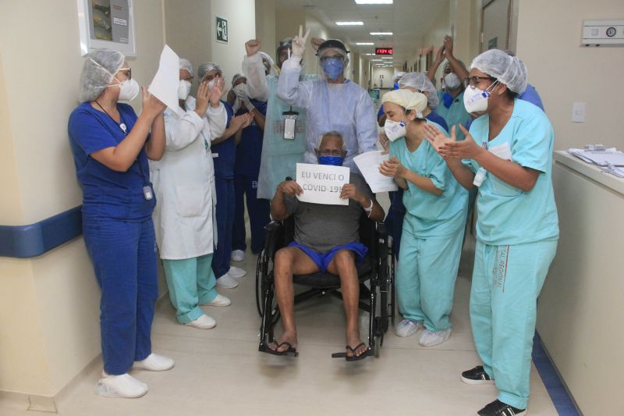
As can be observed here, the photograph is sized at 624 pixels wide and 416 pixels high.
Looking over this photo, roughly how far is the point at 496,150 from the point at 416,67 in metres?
14.8

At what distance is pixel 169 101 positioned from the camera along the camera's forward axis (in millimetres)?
2068

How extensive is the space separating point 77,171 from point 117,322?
643 mm

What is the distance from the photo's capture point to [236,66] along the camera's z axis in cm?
445

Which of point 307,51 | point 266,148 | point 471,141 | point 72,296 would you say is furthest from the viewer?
point 307,51

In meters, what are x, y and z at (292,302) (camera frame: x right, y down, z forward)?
(-0.09, 0.46, 2.51)

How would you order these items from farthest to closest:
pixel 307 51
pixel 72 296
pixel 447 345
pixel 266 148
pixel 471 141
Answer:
pixel 307 51 → pixel 266 148 → pixel 447 345 → pixel 72 296 → pixel 471 141

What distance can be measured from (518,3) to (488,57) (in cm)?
136

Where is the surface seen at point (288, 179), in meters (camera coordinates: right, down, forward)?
(-0.12, -0.15, 2.65)

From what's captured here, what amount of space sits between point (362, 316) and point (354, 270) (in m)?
0.63

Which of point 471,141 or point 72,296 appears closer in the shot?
point 471,141

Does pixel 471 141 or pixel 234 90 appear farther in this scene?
pixel 234 90

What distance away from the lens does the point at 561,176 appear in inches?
95.0

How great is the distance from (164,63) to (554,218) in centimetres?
163

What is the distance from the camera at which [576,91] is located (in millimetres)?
3004

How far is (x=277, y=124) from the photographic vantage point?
351cm

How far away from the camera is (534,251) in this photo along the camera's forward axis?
1.90 meters

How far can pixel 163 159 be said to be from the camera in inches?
103

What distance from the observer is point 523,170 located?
5.97ft

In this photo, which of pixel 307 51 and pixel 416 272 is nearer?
pixel 416 272

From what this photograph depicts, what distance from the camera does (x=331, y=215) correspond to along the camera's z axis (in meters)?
2.70

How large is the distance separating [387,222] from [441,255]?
87 centimetres

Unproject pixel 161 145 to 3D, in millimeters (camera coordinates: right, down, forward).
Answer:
(-667, -277, 2281)
